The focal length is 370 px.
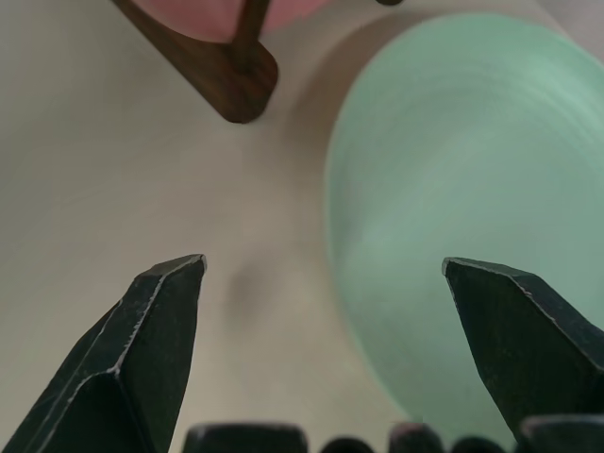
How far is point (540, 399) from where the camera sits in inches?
2.67

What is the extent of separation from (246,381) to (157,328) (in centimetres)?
6.5

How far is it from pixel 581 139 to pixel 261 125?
166 mm

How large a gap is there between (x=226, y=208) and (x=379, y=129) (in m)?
0.071

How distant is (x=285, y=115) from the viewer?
14.9 centimetres

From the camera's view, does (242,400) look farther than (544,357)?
Yes

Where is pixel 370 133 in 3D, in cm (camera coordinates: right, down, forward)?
(3.0, -3.8, 15.2)

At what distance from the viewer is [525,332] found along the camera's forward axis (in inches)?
2.79

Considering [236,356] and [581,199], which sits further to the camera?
[581,199]

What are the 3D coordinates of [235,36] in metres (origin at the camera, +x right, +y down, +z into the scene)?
(-0.019, -0.059, 0.113)

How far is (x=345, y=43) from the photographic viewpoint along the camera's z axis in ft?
0.540

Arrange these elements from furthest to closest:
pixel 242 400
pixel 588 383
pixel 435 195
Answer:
pixel 435 195 → pixel 242 400 → pixel 588 383

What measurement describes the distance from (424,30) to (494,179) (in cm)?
7.6

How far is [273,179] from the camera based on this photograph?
0.468 feet

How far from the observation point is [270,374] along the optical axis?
0.127 meters

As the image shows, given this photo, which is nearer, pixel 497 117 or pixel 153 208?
pixel 153 208

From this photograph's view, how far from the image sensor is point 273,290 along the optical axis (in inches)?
5.26

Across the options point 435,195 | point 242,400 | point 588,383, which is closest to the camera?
point 588,383

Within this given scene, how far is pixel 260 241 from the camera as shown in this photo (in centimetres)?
13.6

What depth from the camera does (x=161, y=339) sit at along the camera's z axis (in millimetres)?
70

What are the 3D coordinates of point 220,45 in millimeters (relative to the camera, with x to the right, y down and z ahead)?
(-26, -60, 122)

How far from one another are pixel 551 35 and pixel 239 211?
0.183 m

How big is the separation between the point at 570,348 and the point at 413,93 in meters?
0.128
